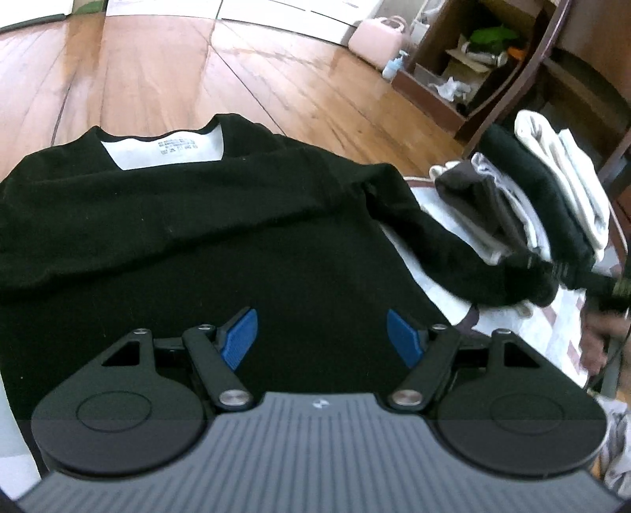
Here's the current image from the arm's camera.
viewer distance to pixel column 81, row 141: 230 millimeters
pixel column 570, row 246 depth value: 302 millimeters
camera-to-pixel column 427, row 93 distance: 893 millimeters
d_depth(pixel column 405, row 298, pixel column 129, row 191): 56 millimeters
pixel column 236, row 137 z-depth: 322 millimeters
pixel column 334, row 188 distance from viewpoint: 319 millimeters
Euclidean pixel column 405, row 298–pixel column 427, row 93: 900 millimeters
